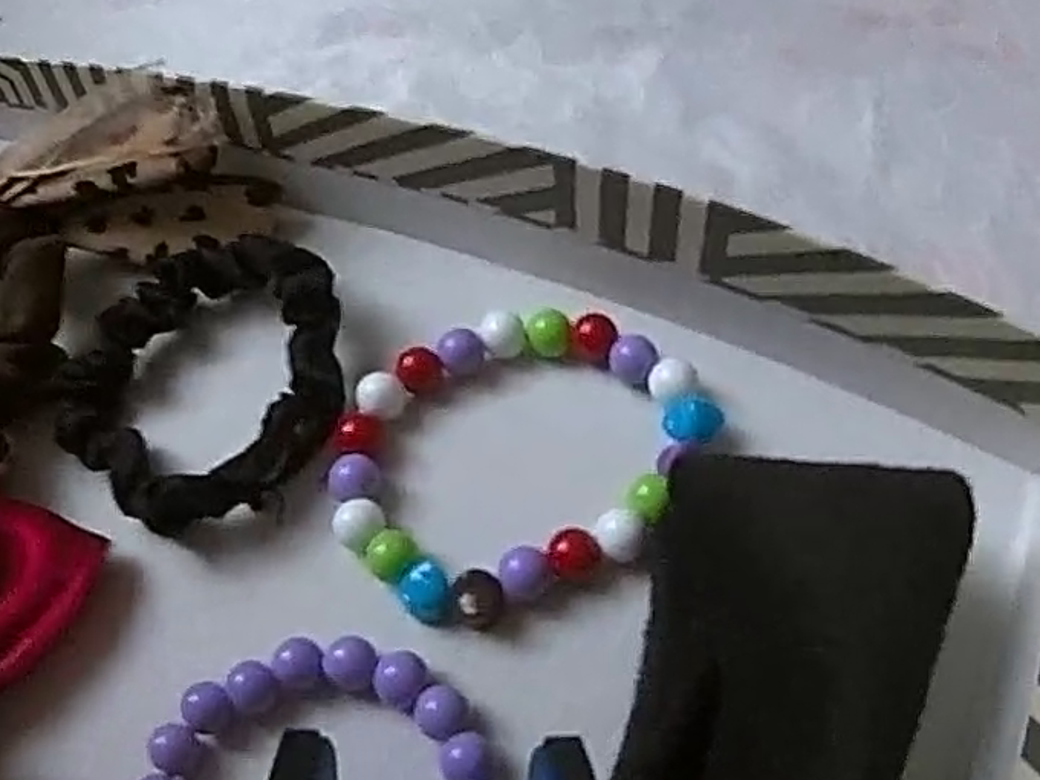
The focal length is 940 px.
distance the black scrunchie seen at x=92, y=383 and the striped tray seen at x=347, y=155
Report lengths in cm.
7.3 centimetres
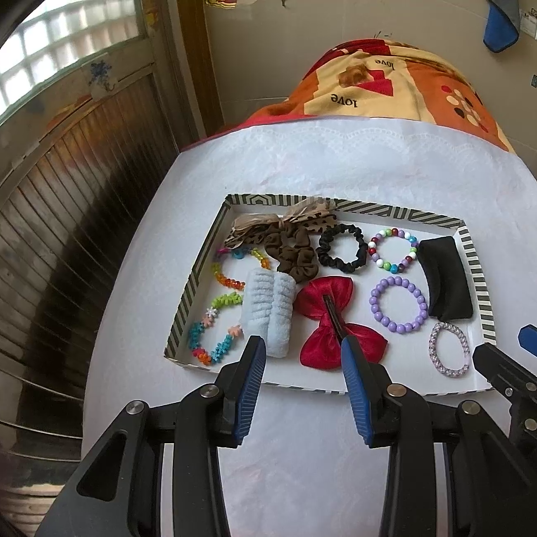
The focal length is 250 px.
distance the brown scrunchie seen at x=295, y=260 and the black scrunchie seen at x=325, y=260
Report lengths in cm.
3.5 centimetres
